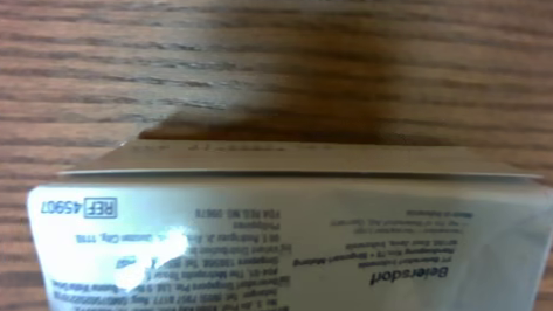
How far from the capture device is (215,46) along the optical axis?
3.41 inches

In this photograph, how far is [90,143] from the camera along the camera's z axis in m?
0.09

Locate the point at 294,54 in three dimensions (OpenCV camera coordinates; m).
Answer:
(0.004, -0.023, 0.087)

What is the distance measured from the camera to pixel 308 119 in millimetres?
90

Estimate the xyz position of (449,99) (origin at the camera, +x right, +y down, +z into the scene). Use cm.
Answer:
(4.1, -1.3, 8.9)

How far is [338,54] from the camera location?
87 mm

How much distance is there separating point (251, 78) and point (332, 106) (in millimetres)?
20

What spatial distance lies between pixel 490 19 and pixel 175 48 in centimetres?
7.1

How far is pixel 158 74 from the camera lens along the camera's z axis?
88 mm

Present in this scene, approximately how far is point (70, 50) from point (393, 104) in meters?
0.07

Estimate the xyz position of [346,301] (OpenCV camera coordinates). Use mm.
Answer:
(11, 22, 56)

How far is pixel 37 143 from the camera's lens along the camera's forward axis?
9.3 centimetres

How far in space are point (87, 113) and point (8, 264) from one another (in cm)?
4.7

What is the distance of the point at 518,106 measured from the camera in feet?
0.29

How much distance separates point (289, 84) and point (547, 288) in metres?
0.09

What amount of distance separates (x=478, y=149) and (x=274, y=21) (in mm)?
58

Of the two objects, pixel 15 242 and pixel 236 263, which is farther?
pixel 15 242

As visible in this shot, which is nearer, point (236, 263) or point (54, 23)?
point (236, 263)

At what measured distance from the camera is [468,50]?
86mm

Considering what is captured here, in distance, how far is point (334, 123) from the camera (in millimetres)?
90
